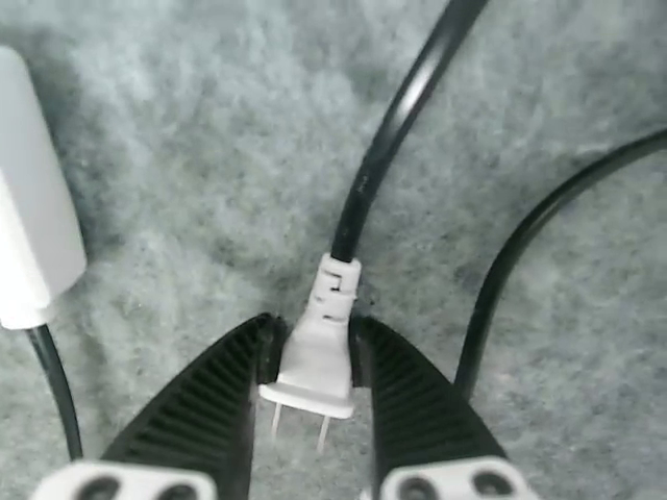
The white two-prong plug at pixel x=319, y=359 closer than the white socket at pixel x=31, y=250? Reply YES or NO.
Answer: NO.
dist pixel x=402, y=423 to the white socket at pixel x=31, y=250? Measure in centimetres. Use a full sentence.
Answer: Pixel x=402, y=423 and the white socket at pixel x=31, y=250 sit about 7.9 centimetres from each other.
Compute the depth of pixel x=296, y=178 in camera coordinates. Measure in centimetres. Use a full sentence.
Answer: Measured from the camera, pixel x=296, y=178 is 9.8 centimetres away.
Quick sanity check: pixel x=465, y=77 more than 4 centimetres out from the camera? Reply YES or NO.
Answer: YES.
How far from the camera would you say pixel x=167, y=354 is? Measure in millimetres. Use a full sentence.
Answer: Along the camera's viewing axis, pixel x=167, y=354 is 118 millimetres out.
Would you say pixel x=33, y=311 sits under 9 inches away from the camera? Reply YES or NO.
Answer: YES.
